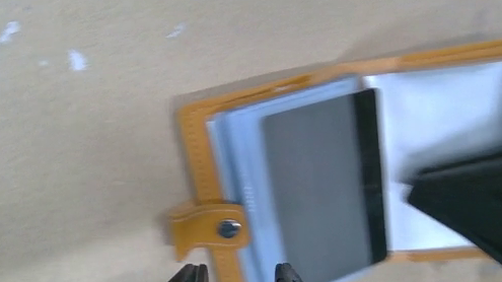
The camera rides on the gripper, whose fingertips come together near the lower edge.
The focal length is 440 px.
range to the grey credit card at <318, 191> (inches): 7.7
the grey credit card at <318, 191> left/right from fingers (inches; positive means right): 1.3
